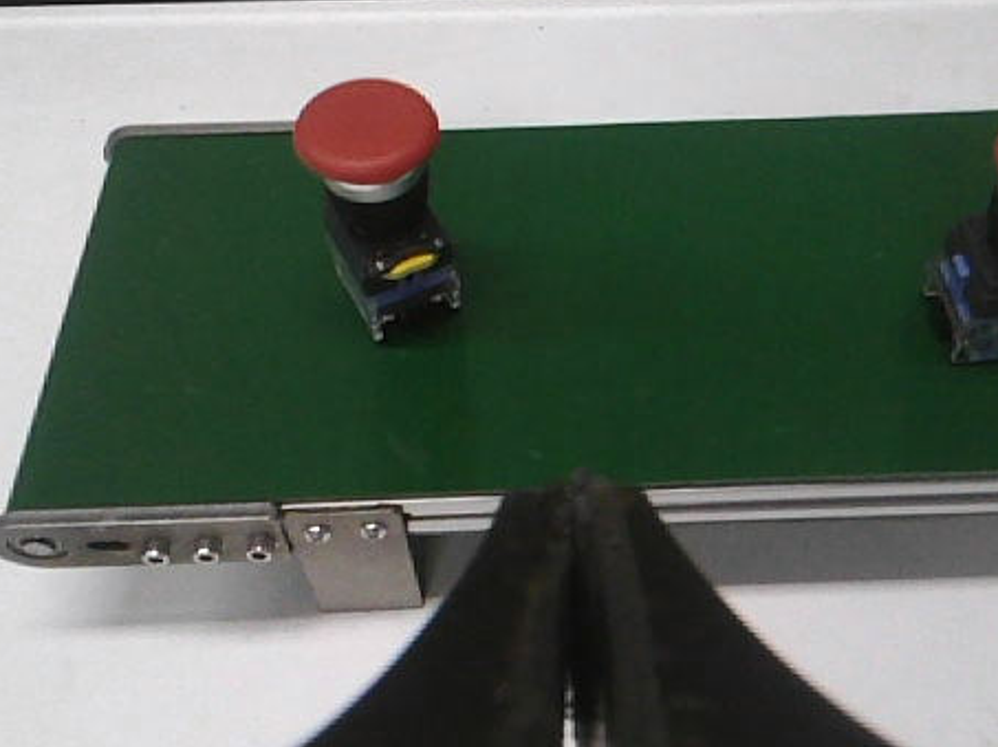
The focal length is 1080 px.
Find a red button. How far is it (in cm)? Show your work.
Location: (366, 131)
Endpoints: (294, 132), (439, 132)
Size in the image = 439 − 294 = 145 px
Physical size ≈ 3.8 cm
Distance = focal length × physical size / size in the image = 1080 × 3.8 / 145 = 28.3 cm
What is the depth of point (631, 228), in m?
0.36
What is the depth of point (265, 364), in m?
0.33
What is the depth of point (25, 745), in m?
0.33
